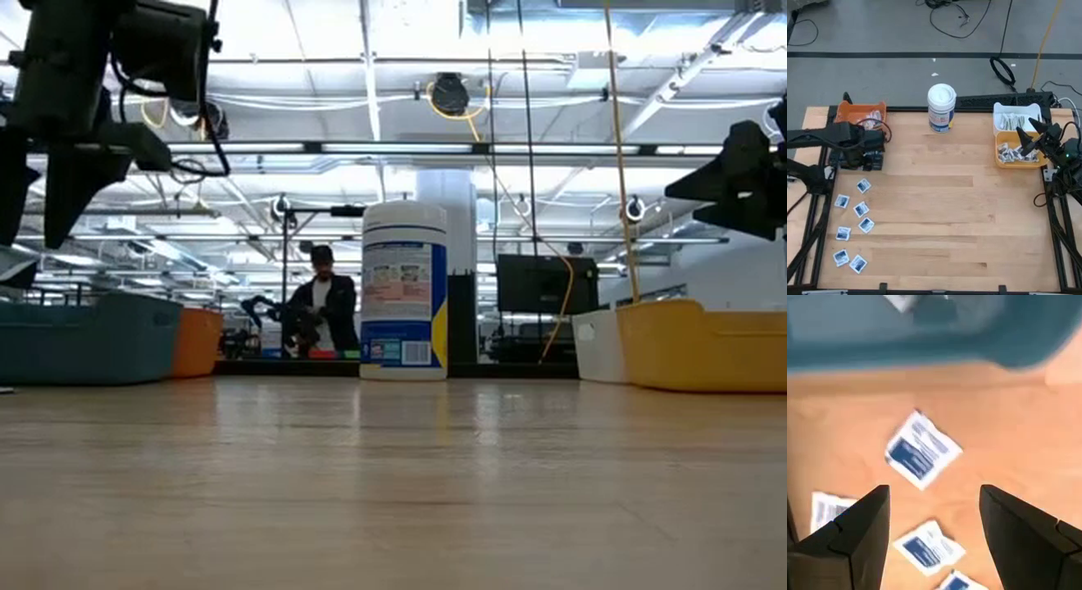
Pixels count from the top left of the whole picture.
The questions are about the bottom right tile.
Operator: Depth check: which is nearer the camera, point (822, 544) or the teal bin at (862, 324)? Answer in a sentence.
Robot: In this photo, of point (822, 544) and the teal bin at (862, 324), the one closer to the camera is point (822, 544).
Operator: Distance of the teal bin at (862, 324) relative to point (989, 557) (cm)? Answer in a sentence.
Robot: The real-world distance between point (989, 557) and the teal bin at (862, 324) is approximately 22.0cm.
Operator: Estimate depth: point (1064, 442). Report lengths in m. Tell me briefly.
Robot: Point (1064, 442) appears at a camera distance of 0.220m.
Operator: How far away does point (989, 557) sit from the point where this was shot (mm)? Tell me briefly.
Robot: The camera is separated from point (989, 557) by 259mm.
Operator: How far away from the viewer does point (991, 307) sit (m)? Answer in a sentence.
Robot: Relative to the camera, point (991, 307) sits at a depth of 0.183m.
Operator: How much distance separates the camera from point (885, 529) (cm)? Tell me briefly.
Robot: The estimated depth of point (885, 529) from the camera is 9.1cm.
